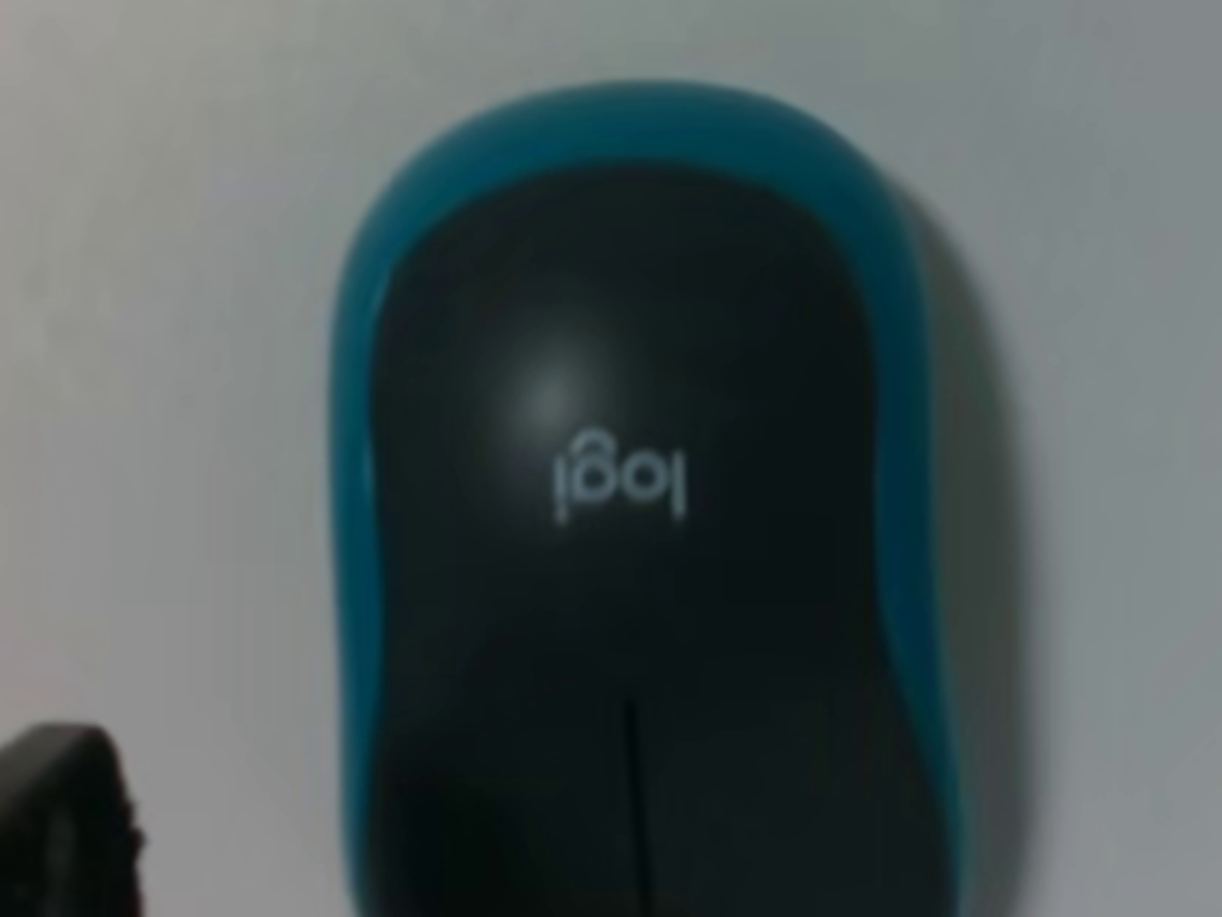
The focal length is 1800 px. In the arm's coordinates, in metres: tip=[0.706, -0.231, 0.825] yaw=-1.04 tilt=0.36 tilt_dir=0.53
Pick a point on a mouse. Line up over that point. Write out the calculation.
Mouse: pixel (646, 575)
Going straight down, the gripper lands at: (794, 729)
Offset right in the image: about -0.011 m
Offset up in the image: about 0.012 m
Image right, in the arm's axes = (cos(yaw), sin(yaw)) = (cos(-1.04), sin(-1.04)) = (0.506, -0.862)
Image up, in the arm's axes = (-sin(yaw), cos(yaw)) = (0.862, 0.506)
Move = offset right * image right + offset up * image up = -0.011 * (0.506, -0.862) + 0.012 * (0.862, 0.506) = (0.005, 0.016) m
Goal = tip + move = (0.706, -0.231) + (0.005, 0.016) = (0.711, -0.215) m
Length of the move = sqrt(0.005^2 + 0.016^2) = 0.017 m
Lined up already (within 0.02 m)? 0.017 < 0.02, so yes
